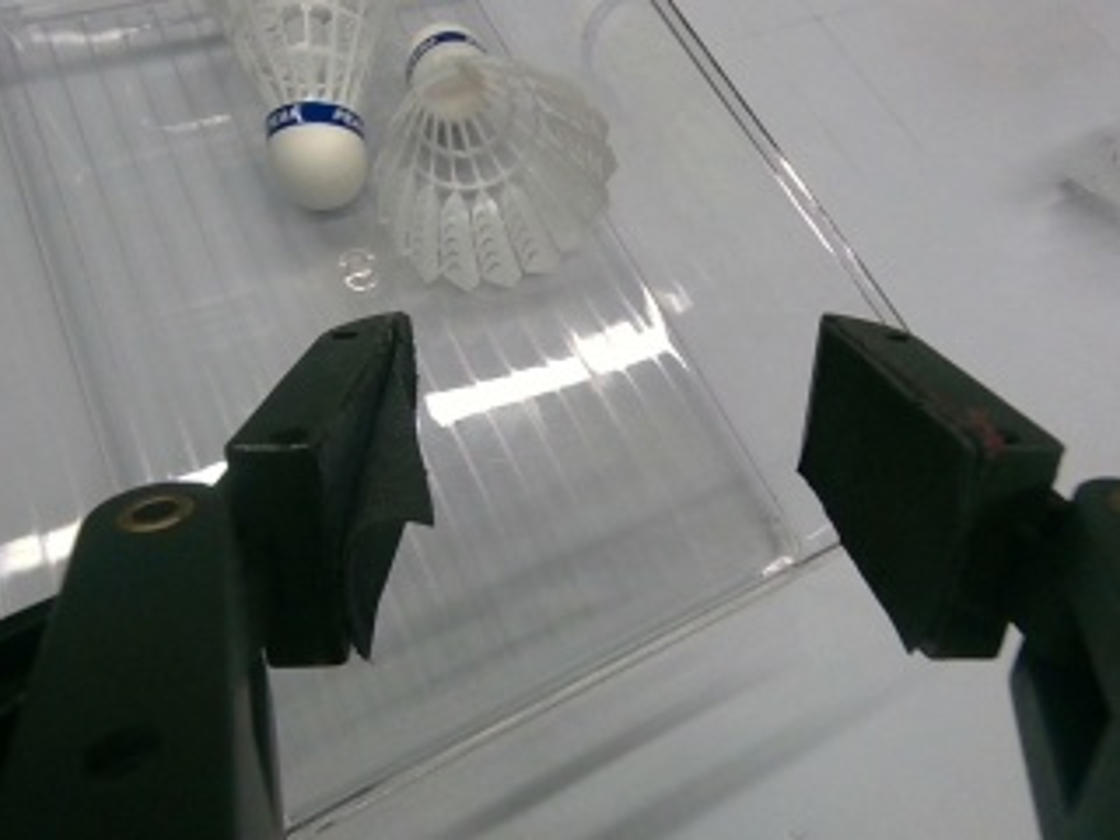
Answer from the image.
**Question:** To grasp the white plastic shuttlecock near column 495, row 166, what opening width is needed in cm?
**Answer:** 6.2cm

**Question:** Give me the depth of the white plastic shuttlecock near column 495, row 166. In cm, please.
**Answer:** 22.5cm

